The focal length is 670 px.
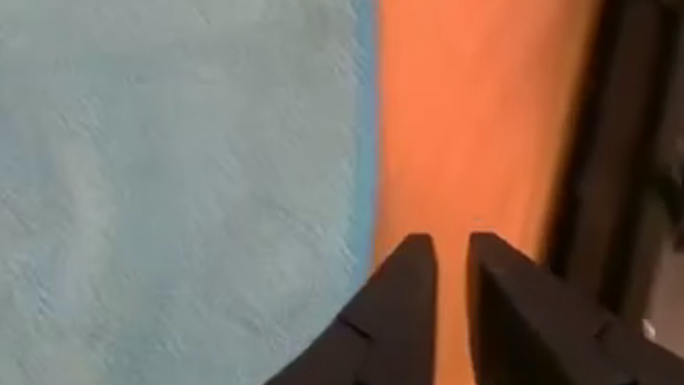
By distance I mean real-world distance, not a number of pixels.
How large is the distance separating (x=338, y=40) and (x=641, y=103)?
0.233 ft

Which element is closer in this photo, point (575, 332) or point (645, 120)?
point (575, 332)

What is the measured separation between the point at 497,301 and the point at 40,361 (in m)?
0.12

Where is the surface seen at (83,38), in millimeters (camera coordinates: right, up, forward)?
(-60, 36, 156)

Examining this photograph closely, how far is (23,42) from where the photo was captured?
157 millimetres

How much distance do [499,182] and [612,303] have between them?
0.04 metres

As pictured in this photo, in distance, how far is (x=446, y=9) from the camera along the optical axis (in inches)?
6.03

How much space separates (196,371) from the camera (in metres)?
0.15

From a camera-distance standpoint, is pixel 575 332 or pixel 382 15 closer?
pixel 575 332

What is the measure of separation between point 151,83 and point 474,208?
80mm

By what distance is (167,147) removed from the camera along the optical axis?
155mm

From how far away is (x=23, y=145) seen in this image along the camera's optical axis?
15.6 centimetres

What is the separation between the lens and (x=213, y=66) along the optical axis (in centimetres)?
15.5

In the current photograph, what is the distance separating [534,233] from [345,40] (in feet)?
0.20

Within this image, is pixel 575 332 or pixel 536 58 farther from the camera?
pixel 536 58

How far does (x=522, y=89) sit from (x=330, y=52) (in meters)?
0.04

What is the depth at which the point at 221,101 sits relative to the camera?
15.5cm

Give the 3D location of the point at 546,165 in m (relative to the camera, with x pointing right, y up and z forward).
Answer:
(0.047, 0.006, 0.151)

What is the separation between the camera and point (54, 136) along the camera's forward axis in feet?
0.51

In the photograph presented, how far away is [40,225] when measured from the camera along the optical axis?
15.5 cm

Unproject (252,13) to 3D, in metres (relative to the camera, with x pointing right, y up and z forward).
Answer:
(-0.021, 0.042, 0.155)
